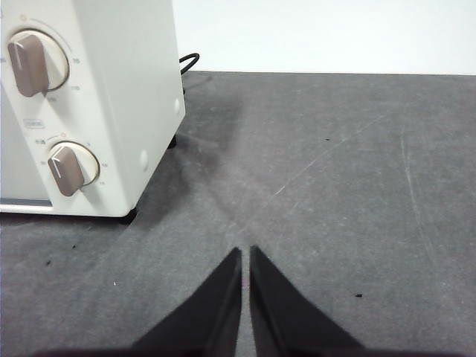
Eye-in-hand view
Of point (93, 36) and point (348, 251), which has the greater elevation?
Point (93, 36)
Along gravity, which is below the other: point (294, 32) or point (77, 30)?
Point (294, 32)
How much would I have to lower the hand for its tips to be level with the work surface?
11.5 cm
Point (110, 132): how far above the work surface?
10.3 cm
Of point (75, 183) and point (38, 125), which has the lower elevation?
Point (75, 183)
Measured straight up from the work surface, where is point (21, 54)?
16.0 cm
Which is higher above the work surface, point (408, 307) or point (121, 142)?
Point (121, 142)
